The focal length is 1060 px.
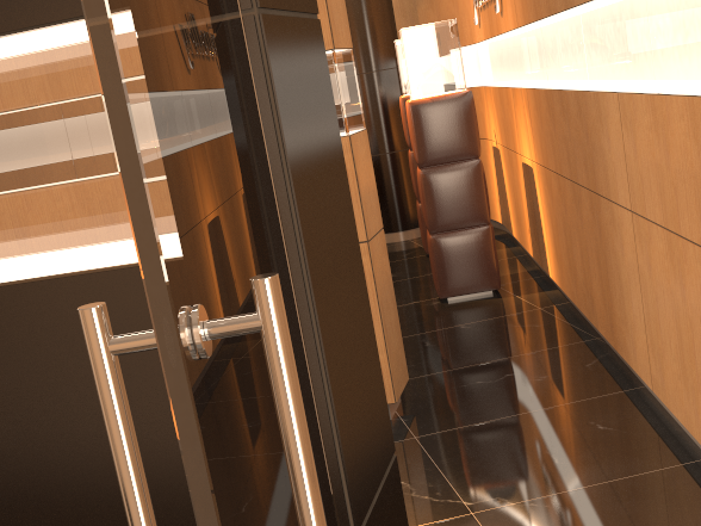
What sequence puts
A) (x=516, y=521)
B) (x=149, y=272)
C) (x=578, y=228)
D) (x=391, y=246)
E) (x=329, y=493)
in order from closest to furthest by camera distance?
(x=149, y=272) < (x=329, y=493) < (x=516, y=521) < (x=578, y=228) < (x=391, y=246)

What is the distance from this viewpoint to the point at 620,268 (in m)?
5.07

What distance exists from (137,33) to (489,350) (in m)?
5.61

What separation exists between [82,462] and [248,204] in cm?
74

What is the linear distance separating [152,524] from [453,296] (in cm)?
697

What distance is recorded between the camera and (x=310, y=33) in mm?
1931

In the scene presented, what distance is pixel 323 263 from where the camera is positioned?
180 centimetres

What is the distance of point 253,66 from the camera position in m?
1.65

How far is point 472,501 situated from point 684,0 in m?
2.01

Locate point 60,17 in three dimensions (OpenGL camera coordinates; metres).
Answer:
(-0.46, 0.39, -1.70)

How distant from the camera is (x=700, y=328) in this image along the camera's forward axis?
3.81 metres

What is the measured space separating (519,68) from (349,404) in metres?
6.04

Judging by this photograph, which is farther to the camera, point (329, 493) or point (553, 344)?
point (553, 344)

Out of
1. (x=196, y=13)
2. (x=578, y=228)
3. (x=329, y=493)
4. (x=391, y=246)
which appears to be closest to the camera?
(x=196, y=13)

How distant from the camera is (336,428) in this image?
1754 millimetres

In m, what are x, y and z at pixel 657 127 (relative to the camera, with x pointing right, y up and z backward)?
(1.14, 0.51, -3.98)

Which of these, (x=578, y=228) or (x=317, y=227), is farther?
(x=578, y=228)

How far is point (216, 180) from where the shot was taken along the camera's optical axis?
114cm

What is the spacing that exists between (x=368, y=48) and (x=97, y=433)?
9392 millimetres

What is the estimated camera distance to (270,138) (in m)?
1.67

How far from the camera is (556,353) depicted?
602cm

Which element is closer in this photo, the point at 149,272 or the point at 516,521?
the point at 149,272

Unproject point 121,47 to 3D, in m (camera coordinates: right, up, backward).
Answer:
(-0.17, 0.16, -0.81)
